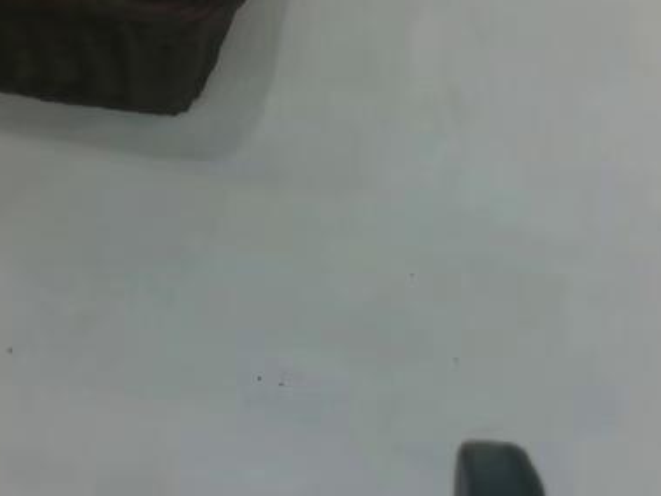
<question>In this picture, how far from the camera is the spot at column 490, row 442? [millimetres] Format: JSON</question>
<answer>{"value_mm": 458}</answer>
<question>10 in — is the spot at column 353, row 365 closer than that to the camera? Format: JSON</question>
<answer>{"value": false}</answer>
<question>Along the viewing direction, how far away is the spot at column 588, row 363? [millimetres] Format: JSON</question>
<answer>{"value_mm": 483}</answer>
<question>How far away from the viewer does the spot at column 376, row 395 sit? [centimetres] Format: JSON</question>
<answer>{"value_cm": 46.3}</answer>
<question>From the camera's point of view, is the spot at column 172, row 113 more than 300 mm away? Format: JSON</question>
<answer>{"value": true}</answer>
